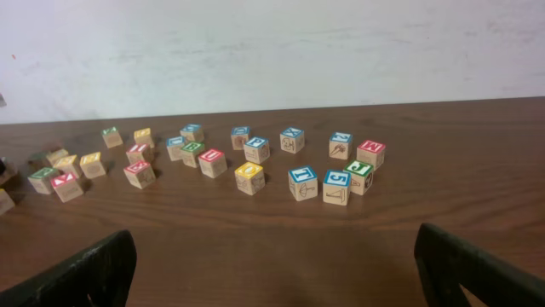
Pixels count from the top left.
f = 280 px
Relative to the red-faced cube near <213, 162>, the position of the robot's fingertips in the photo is lower.
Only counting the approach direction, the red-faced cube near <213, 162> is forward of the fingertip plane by 295 millimeters.
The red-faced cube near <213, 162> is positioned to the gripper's left.
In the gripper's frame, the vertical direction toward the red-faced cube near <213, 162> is down.
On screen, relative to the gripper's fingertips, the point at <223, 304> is lower.
